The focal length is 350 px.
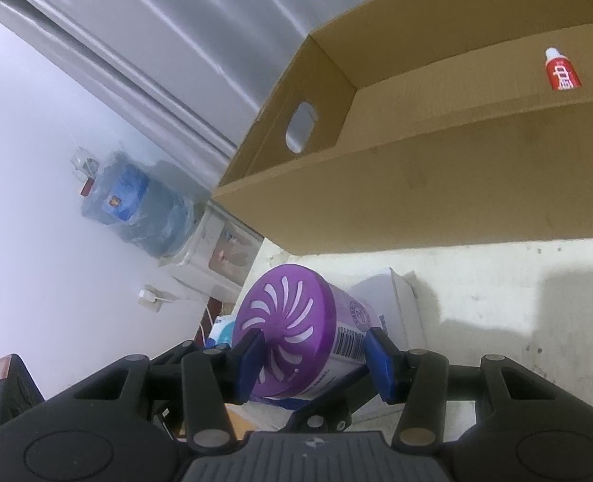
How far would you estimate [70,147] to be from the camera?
1.070 metres

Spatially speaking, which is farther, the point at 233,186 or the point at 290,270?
the point at 233,186

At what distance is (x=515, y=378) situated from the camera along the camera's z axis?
0.227 ft

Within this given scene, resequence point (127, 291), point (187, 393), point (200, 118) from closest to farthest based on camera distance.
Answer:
point (187, 393), point (200, 118), point (127, 291)

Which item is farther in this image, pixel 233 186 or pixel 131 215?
pixel 131 215

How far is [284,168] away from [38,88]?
129.9 centimetres

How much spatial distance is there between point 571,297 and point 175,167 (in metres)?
1.420

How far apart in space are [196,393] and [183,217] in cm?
123.2

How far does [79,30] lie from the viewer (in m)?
0.556

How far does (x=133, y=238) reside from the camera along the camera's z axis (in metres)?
1.186

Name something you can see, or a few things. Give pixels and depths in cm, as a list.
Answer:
- counter [530,307]: 17.6 cm

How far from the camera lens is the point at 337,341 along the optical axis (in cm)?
12.2

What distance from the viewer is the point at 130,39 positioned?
0.561 m

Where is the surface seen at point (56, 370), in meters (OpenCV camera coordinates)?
(-0.939, 0.489, 1.035)

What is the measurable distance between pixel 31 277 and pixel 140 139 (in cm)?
68.8

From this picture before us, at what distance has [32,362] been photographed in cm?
96.5

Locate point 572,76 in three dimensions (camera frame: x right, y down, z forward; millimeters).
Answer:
(227, -141, 194)

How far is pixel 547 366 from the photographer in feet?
0.494
